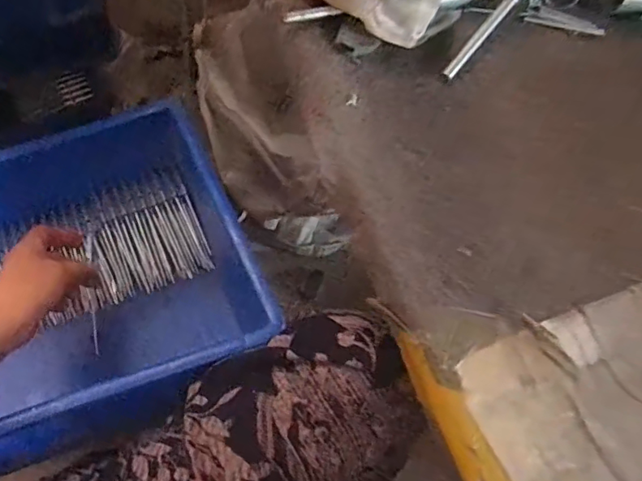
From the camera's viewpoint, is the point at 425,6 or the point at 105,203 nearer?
the point at 425,6

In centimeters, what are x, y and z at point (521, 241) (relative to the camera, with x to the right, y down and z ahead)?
(11.6, 0.2, 35.1)

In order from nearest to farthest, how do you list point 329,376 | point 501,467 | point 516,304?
point 501,467
point 516,304
point 329,376

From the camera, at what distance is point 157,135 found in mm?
585

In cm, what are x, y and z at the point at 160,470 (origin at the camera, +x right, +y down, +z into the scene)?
(-12.4, 17.8, 37.6)

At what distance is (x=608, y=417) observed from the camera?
0.315m

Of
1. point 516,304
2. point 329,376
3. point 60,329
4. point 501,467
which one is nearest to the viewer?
point 501,467

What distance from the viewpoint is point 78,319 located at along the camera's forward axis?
56.2cm

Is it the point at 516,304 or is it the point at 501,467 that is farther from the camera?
the point at 516,304

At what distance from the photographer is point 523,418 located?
301mm

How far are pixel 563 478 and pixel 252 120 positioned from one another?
0.593 m

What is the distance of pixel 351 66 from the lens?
1.212ft

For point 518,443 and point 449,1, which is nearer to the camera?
point 518,443

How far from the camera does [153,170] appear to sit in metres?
0.596

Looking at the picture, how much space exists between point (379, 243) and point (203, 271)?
1.108ft

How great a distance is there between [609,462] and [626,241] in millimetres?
134

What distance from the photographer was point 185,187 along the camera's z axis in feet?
1.990

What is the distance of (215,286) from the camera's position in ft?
1.979

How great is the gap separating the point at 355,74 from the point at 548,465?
256mm

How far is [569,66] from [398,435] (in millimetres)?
286

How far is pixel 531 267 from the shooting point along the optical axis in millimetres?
345

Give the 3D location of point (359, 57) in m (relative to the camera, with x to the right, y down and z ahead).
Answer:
(0.021, -0.121, 0.370)
